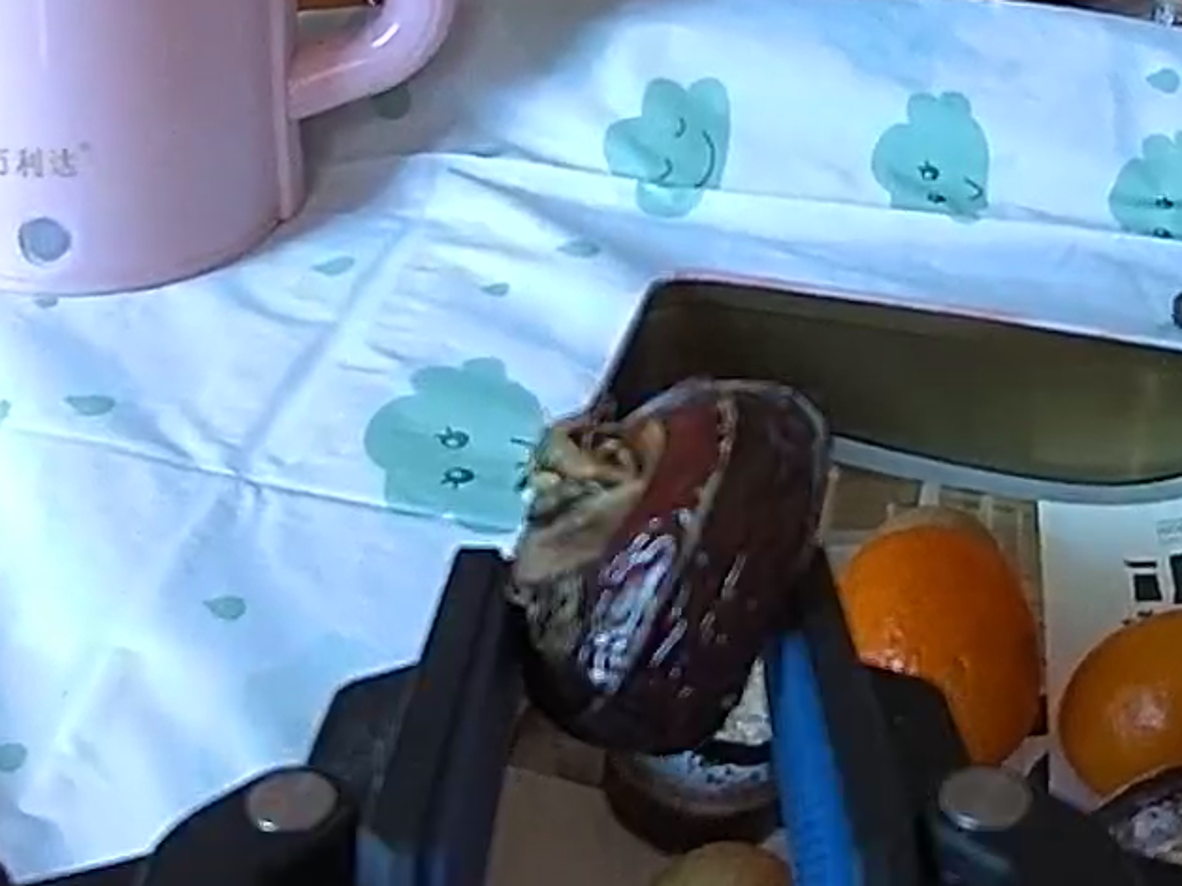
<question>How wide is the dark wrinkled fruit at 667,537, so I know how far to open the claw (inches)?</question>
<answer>1.1 in</answer>
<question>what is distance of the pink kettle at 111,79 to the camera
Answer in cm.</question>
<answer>31.3 cm</answer>
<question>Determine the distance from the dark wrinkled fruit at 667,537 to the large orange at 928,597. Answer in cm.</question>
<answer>9.0 cm</answer>
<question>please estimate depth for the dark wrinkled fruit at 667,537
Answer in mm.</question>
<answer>103 mm</answer>
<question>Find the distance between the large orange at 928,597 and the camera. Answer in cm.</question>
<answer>17.7 cm</answer>
